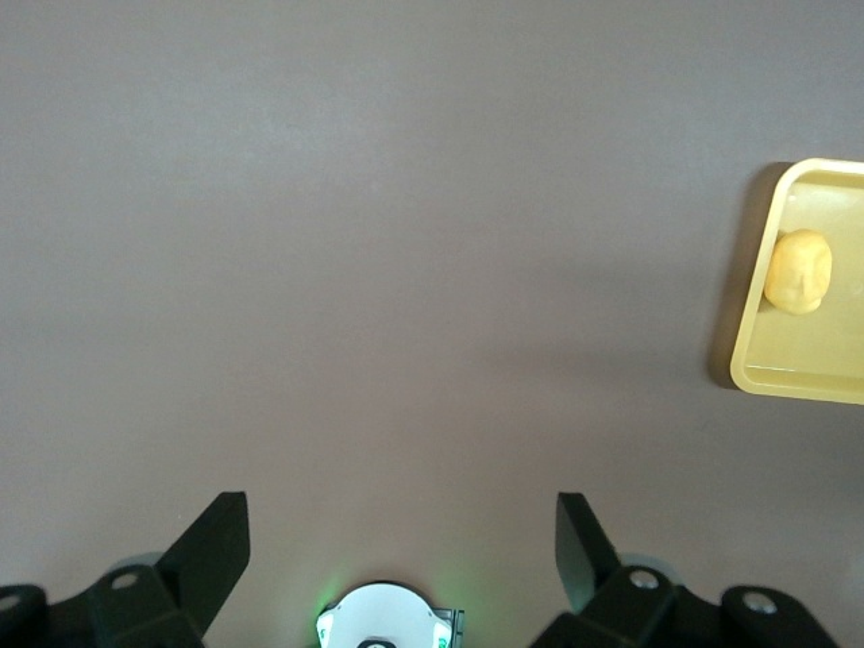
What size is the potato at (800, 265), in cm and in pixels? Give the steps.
True size ≈ 8.9 cm
Opposite edges: (789, 313), (810, 230)
Size in the image = √((810 − 789)² + (313 − 230)²) = 86 px
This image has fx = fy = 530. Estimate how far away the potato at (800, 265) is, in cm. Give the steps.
Distance = focal length × true size / size in the image = 530 × 8.9 / 86 = 54.8 cm
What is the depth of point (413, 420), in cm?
65.0
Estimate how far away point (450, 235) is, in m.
0.593
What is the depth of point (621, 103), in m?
0.550
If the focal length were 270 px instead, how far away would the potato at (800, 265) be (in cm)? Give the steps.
Distance = focal length × true size / size in the image = 270 × 8.9 / 86 = 27.9 cm
